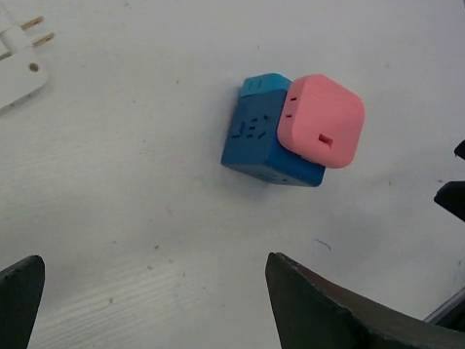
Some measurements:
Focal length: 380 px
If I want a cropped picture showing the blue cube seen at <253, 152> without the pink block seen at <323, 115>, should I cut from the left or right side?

Right

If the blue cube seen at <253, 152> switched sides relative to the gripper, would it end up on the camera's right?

No

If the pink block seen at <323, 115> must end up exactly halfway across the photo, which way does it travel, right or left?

Left

